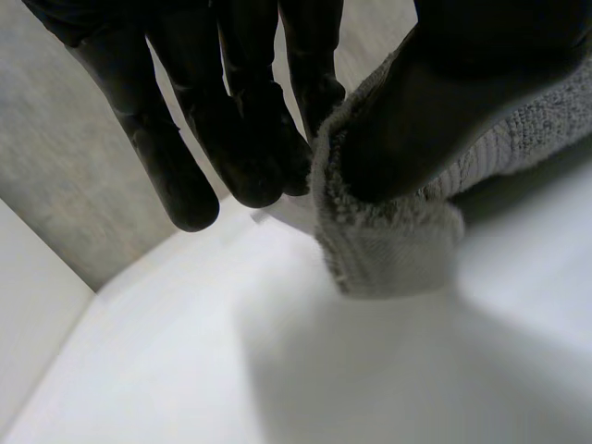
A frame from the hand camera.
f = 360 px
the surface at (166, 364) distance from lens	240 mm
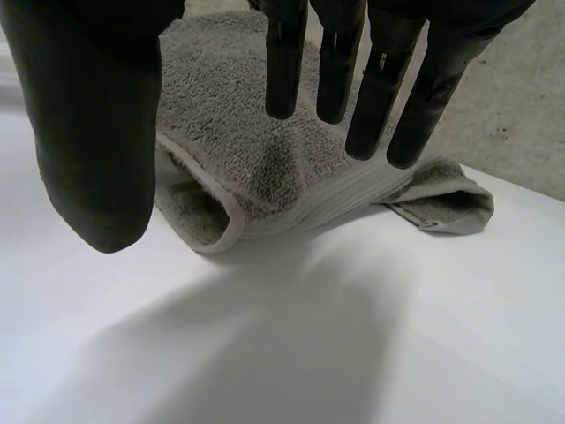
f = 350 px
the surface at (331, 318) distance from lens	170 mm
